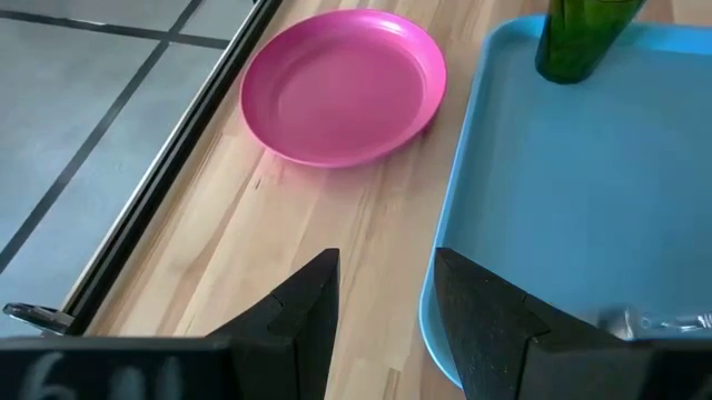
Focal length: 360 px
The dark green cup @ column 586, row 22 closer than 30 inches to the fingertips?
Answer:
yes
